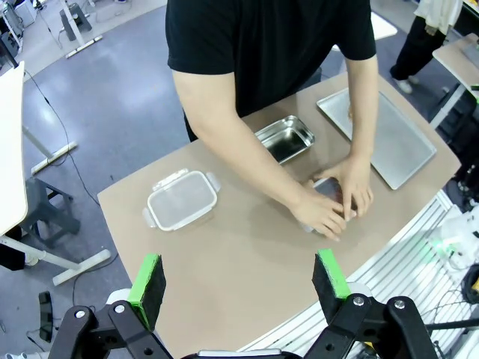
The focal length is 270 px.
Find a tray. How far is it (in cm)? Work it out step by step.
Position in the image: (287, 137)
Edge pixels: (276, 121), (296, 154)
Size in the image = √((296 - 276)² + (154 - 121)²) = 39 px
Actual size ≈ 12.2 cm
Depth = focal length · actual size / size in the image = 270 · 12.2 / 39 = 84.5 cm
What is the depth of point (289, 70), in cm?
69.8
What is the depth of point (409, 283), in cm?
76.9
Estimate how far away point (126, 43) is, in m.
2.57
